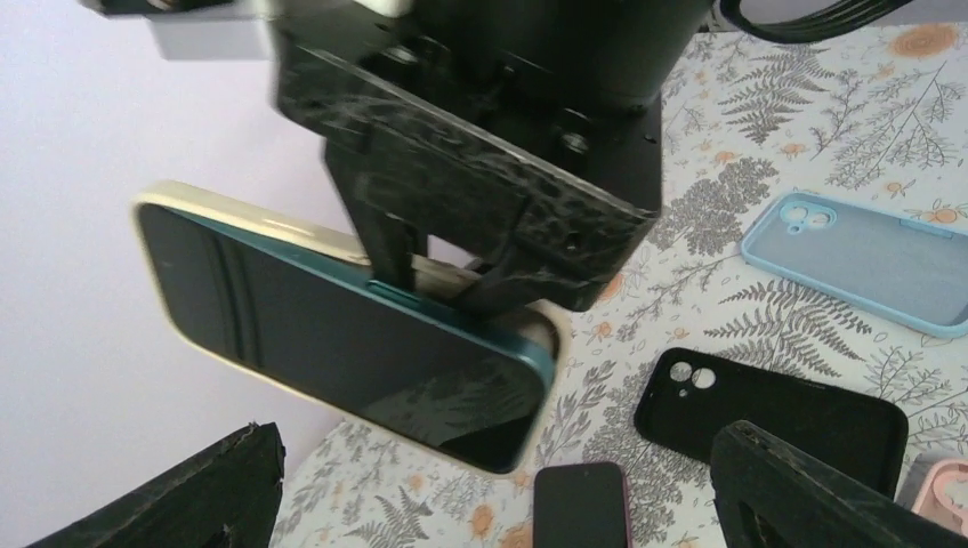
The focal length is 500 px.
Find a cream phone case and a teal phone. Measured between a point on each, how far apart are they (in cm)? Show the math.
Cream phone case: pixel (542, 322), depth ≈ 14.7 cm
Teal phone: pixel (283, 308), depth ≈ 16.1 cm
Difference in the image plane ≈ 8.3 cm
Depth difference = 16.1 - 14.7 = 1.4 cm
Straight-line distance = sqrt(difference in the image plane^2 + depth difference^2) = sqrt(8.3^2 + 1.4^2) = 8.4 cm
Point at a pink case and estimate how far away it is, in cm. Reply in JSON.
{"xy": [936, 507], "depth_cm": 26.2}
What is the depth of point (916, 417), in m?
0.29
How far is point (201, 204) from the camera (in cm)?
15.3
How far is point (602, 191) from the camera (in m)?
0.07
